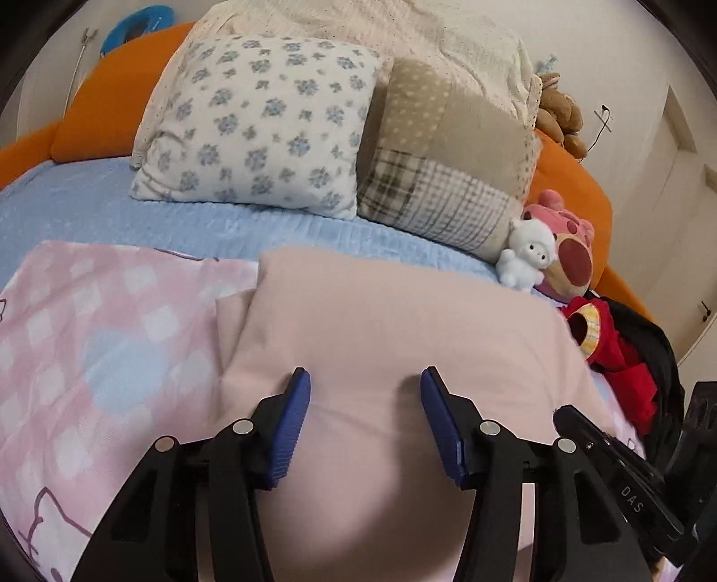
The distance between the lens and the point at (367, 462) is 0.10 m.
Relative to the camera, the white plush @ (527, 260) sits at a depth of 0.52 m.
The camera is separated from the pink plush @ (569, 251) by 0.55 m.
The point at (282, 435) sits 0.08 m from the camera.
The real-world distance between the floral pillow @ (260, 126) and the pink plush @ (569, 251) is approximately 0.73 m.
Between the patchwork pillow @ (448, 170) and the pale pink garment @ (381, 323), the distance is 0.41 m.
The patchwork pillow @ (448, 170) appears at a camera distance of 0.44 m.
